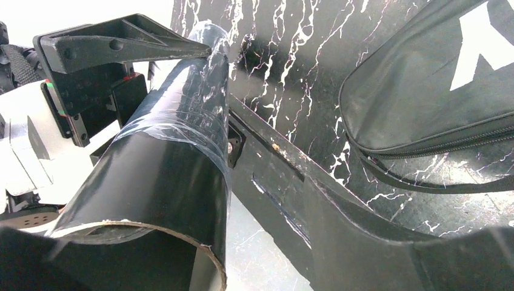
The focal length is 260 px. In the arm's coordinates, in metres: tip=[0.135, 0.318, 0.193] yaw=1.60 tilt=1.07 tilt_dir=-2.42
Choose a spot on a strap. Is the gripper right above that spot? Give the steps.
Strap: pixel (500, 185)
Where the gripper would land: (382, 155)
Gap right in the picture ~ 0.086 m
Gap up in the picture ~ -0.016 m
Picture right, in the arm's axes = (cos(yaw), sin(yaw)) = (cos(1.60), sin(1.60)) = (-0.029, 1.000)
Picture up, in the arm's axes = (-sin(yaw), cos(yaw)) = (-1.000, -0.029)
Move = gap right * picture right + gap up * picture up = 0.086 * (-0.029, 1.000) + (-0.016) * (-1.000, -0.029) = (0.014, 0.086) m
New position = tip + move = (0.135, 0.318) + (0.014, 0.086) = (0.149, 0.404) m
Length of the move = sqrt(0.014**2 + 0.086**2) = 0.087 m
Lined up (within 0.02 m)? 0.087 >= 0.02, so no
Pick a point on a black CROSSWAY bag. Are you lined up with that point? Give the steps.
Black CROSSWAY bag: pixel (427, 94)
Where the gripper would land: (382, 155)
Gap right in the picture ~ 0.036 m
Gap up in the picture ~ 0.057 m
Picture right, in the arm's axes = (cos(yaw), sin(yaw)) = (cos(1.60), sin(1.60)) = (-0.029, 1.000)
Picture up, in the arm's axes = (-sin(yaw), cos(yaw)) = (-1.000, -0.029)
Move = gap right * picture right + gap up * picture up = 0.036 * (-0.029, 1.000) + 0.057 * (-1.000, -0.029) = (-0.058, 0.034) m
New position = tip + move = (0.135, 0.318) + (-0.058, 0.034) = (0.077, 0.352) m
Length of the move = sqrt((-0.058)**2 + 0.034**2) = 0.067 m
Lined up (within 0.02 m)? 0.067 >= 0.02, so no
